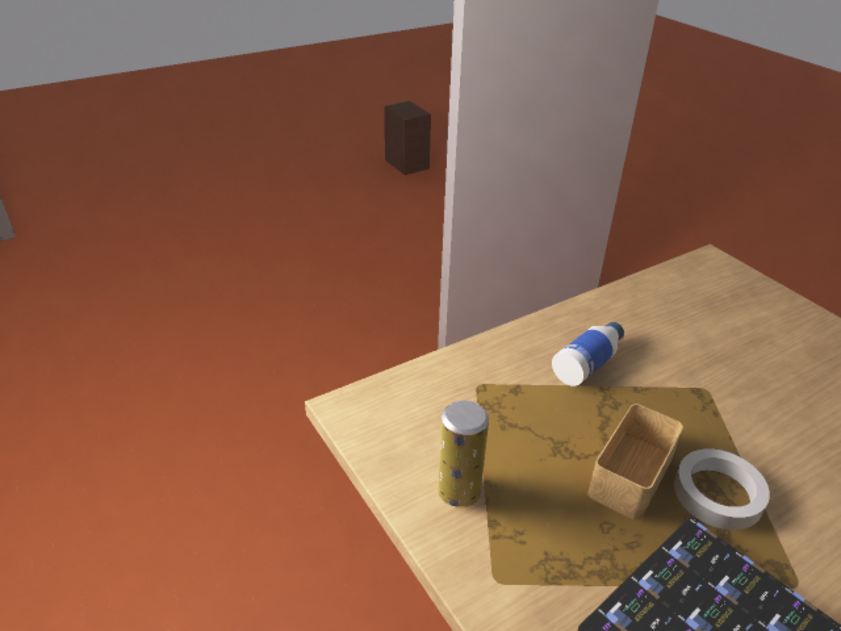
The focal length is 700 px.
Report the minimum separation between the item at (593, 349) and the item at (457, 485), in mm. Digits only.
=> 230
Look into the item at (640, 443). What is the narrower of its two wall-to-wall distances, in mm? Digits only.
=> 65
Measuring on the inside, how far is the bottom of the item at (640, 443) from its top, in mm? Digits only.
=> 56
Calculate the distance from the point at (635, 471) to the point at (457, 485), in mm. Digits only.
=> 243
